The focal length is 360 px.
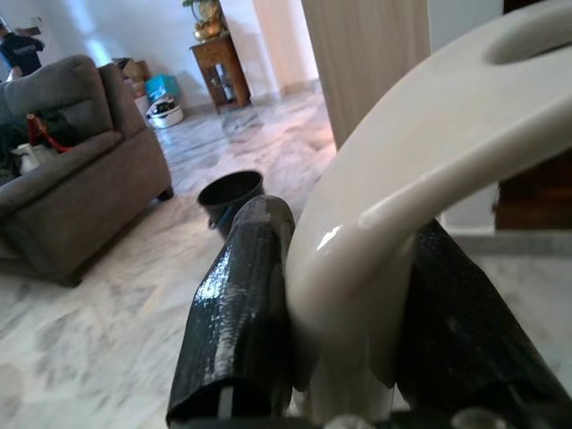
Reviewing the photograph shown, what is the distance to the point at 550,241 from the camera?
37.66 inches

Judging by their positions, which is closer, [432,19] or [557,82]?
[557,82]

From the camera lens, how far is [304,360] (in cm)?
6.9

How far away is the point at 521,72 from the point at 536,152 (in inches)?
0.63

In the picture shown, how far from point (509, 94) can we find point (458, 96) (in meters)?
0.013

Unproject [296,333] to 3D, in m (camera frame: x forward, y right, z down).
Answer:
(0.068, 0.002, 0.023)

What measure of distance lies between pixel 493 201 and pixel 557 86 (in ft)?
3.413

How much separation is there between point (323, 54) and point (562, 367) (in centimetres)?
114.8

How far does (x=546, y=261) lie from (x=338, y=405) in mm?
1157

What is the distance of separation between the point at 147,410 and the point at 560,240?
1.205 meters

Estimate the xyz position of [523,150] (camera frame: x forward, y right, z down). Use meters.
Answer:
(0.066, 0.044, -0.011)

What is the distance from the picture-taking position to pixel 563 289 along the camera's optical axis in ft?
2.988

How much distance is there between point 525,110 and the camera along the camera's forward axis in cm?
6.3

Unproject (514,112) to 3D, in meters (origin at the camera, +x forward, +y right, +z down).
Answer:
(0.064, 0.041, -0.018)

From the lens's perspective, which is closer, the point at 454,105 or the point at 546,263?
the point at 454,105

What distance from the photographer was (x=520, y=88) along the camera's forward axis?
0.217 ft

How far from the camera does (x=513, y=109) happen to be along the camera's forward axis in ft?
0.212

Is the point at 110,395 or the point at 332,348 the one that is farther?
the point at 110,395

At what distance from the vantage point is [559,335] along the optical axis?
33.41 inches

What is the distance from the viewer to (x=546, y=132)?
6.2cm

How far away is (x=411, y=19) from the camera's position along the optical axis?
113.7 centimetres
